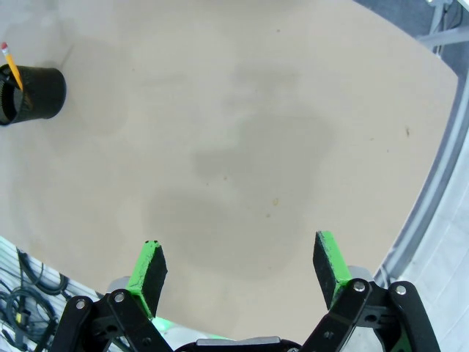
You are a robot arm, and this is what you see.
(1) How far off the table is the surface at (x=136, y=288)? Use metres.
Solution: 0.262
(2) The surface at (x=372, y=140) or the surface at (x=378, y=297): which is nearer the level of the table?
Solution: surface at (x=372, y=140)
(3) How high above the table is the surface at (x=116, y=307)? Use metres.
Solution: 0.276
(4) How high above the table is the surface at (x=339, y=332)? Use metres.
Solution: 0.289
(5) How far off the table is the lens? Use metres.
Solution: 0.344
